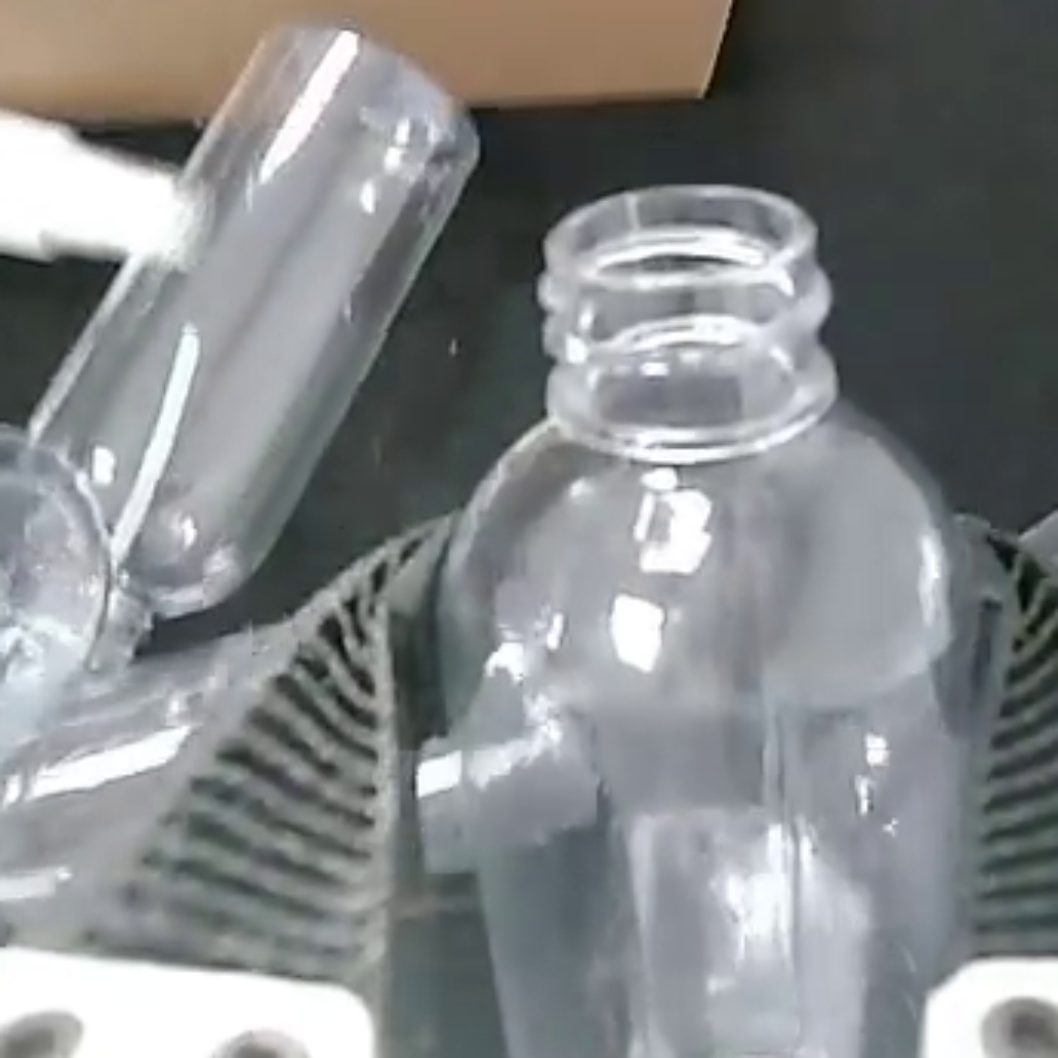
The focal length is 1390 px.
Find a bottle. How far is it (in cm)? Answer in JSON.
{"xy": [201, 395], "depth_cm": 22.7}
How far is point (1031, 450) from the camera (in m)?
0.262
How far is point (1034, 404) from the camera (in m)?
0.266
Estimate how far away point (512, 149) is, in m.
0.283
